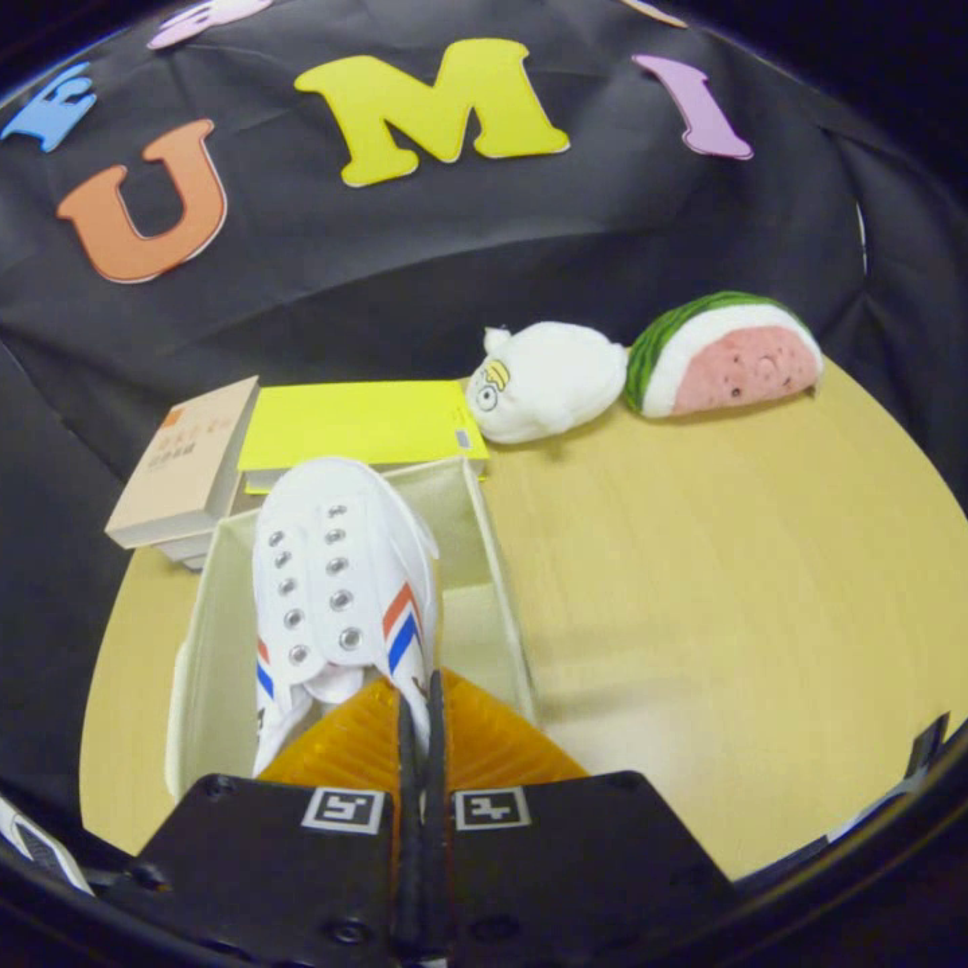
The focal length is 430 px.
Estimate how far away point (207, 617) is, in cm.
23.7
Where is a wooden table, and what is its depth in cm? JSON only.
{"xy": [761, 605], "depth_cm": 28.2}
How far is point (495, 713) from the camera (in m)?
0.11
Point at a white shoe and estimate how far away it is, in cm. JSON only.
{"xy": [338, 590], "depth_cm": 14.8}
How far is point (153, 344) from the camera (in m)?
0.58
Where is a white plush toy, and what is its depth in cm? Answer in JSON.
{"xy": [546, 381], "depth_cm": 42.6}
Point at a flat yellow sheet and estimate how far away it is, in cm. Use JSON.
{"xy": [358, 420], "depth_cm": 47.0}
